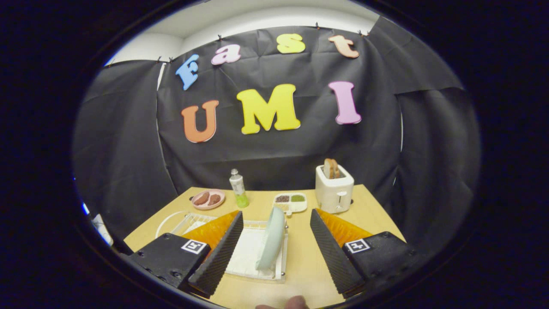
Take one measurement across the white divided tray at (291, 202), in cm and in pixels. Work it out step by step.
Physical size: about 14.6 cm
Opposite edges: (275, 205), (307, 202)
Apparent size = sqrt((307 - 275)^2 + (205 - 202)^2) = 32 px
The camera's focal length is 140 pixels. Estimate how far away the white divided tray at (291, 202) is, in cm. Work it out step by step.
Distance from the camera = focal length * physical size / apparent size = 140 * 14.6 / 32 = 63.9 cm
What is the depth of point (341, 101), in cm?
64.8
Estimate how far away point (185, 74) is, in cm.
62.4
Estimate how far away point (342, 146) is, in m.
0.732
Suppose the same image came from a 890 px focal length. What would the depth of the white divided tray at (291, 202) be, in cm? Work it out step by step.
Distance from the camera = focal length * physical size / apparent size = 890 * 14.6 / 32 = 406.1 cm
